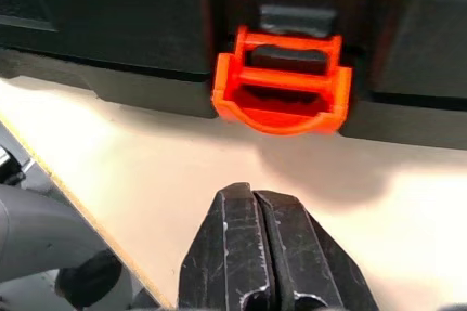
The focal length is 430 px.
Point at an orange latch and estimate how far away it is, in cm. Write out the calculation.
Position in the image: (279, 102)
Opposite edges: (215, 75), (350, 89)
Apparent size = √((350 - 215)² + (89 - 75)²) = 136 px
Physical size ≈ 2.7 cm
Distance from the camera = focal length × physical size / apparent size = 430 × 2.7 / 136 = 8.5 cm
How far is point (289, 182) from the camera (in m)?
0.12
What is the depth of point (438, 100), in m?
0.09
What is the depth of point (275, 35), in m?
0.09
